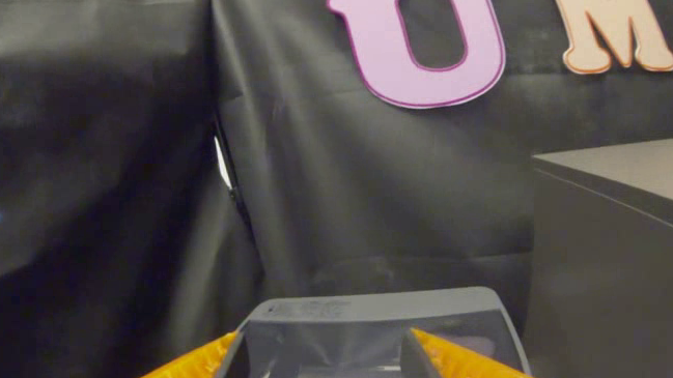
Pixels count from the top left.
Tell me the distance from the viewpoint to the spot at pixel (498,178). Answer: 30.3 centimeters
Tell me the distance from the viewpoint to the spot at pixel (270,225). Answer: 35.5 centimeters
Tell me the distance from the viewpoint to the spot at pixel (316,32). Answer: 31.1 centimeters
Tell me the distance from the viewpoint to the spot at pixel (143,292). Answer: 30.4 centimeters
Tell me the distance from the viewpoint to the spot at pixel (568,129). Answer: 26.7 centimeters
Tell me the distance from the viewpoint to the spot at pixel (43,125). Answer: 21.5 centimeters
